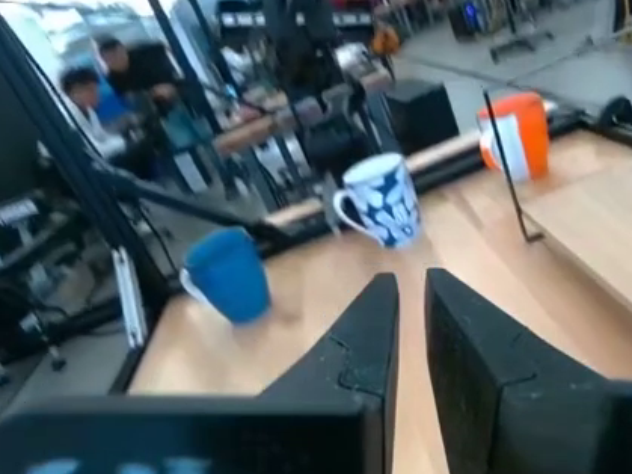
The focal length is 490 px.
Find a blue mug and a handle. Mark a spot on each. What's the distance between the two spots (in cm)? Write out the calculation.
Blue mug: pixel (222, 273), depth ~ 59.2 cm
Handle: pixel (340, 196), depth ~ 63.6 cm
Offset in the image plane ~ 16.9 cm
Depth offset = 63.6 - 59.2 = 4.4 cm
Straight-line distance = sqrt(offset in the image plane**2 + depth offset**2) = sqrt(16.9**2 + 4.4**2) = 17.5 cm
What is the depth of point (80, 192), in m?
0.74
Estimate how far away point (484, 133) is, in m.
0.67
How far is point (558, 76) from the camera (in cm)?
355.5
